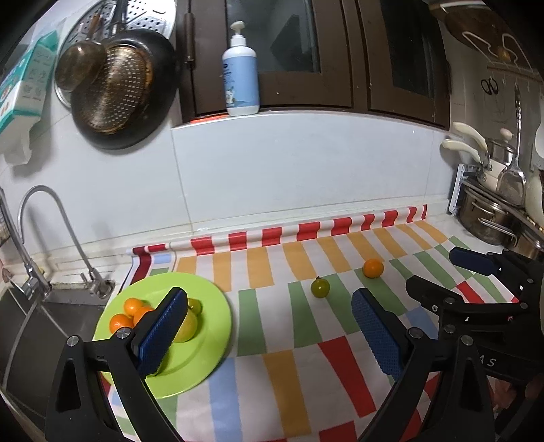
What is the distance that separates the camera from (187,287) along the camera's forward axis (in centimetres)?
30.6

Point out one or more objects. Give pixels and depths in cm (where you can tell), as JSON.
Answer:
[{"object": "sink", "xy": [37, 326]}, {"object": "plate", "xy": [204, 326], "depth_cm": 24.9}]

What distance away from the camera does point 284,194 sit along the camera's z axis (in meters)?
0.395

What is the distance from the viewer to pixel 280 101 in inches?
14.27

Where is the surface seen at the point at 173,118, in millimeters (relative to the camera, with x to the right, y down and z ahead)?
(-169, -198, 301)

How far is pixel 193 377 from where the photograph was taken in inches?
6.93

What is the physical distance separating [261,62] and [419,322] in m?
0.533

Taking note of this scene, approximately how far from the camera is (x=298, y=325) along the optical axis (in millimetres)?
254

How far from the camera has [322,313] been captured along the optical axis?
26.8 cm

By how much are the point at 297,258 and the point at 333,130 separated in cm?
24.7

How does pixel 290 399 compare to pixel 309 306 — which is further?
pixel 309 306

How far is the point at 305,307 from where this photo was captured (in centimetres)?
28.0

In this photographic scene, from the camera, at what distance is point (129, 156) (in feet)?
0.990

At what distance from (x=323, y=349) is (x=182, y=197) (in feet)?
1.113

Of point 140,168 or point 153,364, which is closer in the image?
point 153,364

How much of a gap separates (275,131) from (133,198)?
297mm

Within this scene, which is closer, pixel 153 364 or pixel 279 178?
pixel 153 364

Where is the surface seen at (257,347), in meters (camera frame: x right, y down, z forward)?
(-0.015, 0.144, 0.228)
